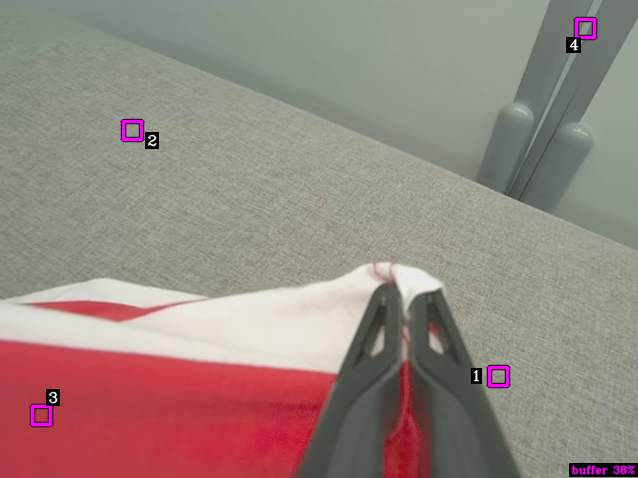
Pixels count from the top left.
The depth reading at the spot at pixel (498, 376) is 19 cm.
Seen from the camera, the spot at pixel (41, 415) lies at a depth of 15 cm.
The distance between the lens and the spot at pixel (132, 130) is 28 cm.
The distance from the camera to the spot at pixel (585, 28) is 40 cm.
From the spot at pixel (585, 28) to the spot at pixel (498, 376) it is 37 cm.
